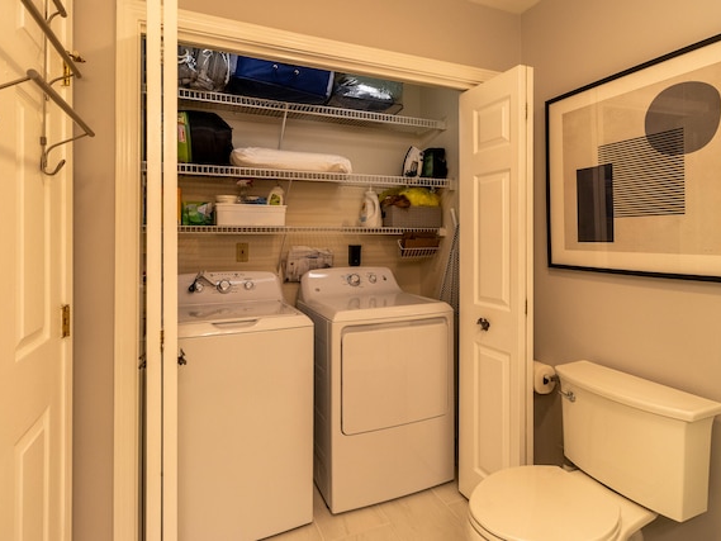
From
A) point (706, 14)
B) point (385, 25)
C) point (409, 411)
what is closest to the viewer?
point (706, 14)

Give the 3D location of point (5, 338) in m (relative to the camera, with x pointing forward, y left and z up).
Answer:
(0.87, 0.78, -0.15)

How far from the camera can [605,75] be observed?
1661 millimetres

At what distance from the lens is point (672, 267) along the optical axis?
4.66ft

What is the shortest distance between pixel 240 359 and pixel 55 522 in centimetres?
76

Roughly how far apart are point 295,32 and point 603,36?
1.27m

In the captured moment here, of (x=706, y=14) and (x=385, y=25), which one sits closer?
(x=706, y=14)

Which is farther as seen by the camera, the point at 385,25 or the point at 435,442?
the point at 435,442

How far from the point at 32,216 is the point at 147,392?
54 centimetres

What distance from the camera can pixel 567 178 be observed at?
182 cm

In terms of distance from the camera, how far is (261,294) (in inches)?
91.8

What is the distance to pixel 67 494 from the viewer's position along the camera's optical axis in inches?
50.8

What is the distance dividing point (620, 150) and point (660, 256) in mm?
445

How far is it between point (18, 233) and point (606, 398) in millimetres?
1834

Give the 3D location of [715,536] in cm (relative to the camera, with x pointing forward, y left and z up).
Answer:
(133, -118, -89)

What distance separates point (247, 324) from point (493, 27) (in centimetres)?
190

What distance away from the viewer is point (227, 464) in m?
1.73

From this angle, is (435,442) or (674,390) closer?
(674,390)

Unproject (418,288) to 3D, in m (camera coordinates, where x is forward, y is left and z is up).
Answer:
(3.05, -0.45, -0.14)

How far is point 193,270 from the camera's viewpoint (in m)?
2.42

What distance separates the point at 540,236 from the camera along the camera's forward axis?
2.00m

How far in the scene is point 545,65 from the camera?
6.41 feet

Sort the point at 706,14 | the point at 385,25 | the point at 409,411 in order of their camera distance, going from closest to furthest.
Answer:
the point at 706,14 → the point at 385,25 → the point at 409,411
